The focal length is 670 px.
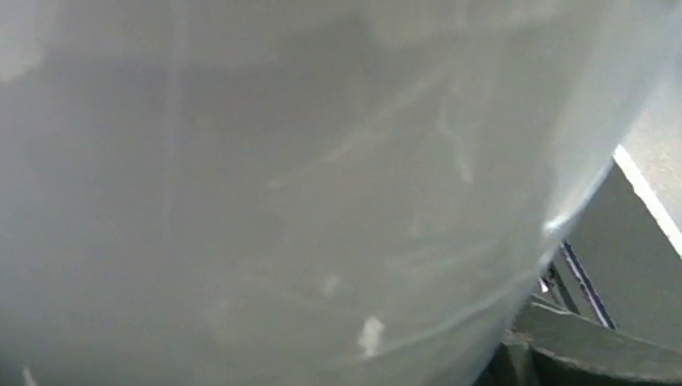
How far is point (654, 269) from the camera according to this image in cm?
38.2

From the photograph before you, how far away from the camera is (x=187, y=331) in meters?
0.061

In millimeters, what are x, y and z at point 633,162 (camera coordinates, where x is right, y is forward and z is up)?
(170, 422, 19)

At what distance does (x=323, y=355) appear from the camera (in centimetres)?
6.9

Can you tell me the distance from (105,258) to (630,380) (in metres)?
0.044

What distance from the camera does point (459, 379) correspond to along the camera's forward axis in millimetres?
84

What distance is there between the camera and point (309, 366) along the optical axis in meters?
0.069

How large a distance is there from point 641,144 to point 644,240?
0.071 meters

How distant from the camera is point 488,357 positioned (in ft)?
0.278

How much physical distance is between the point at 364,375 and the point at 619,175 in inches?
14.73

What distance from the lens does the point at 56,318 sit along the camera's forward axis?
6.0 centimetres

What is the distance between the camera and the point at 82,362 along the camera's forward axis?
6.3cm

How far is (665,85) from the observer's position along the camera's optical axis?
46.5 centimetres

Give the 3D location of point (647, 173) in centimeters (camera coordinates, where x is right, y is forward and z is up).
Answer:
(17.6, 42.1, 1.3)

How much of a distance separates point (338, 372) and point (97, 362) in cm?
2.5

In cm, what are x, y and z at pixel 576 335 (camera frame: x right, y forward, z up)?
(2.7, 8.6, -1.7)
